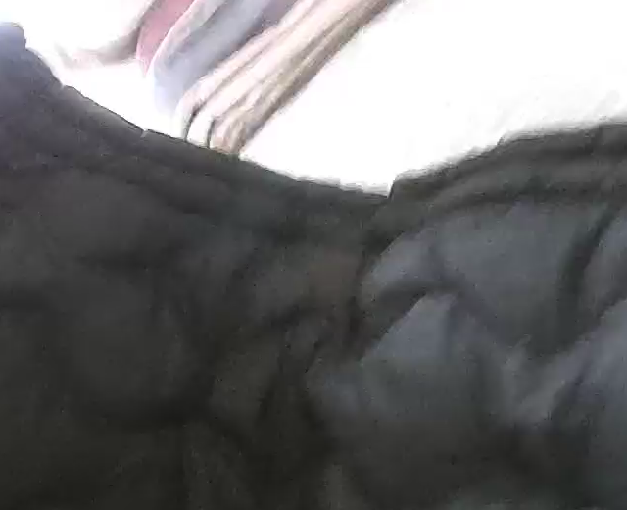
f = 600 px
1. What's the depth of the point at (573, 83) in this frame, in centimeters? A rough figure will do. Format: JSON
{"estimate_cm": 32}
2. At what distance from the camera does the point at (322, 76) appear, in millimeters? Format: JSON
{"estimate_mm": 745}
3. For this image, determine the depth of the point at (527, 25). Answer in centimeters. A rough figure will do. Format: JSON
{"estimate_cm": 41}
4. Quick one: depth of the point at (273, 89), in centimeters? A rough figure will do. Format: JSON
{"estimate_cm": 80}
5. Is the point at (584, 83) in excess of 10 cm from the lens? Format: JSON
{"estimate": true}
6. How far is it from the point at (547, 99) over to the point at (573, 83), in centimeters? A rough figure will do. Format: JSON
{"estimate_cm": 2}
